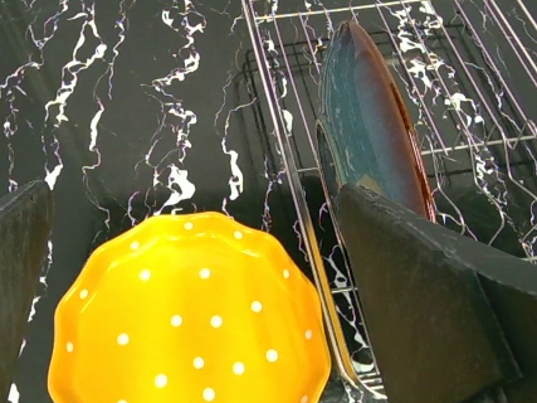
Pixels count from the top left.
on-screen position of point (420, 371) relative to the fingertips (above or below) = below
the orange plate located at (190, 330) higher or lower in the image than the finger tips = lower
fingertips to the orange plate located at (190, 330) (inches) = 10
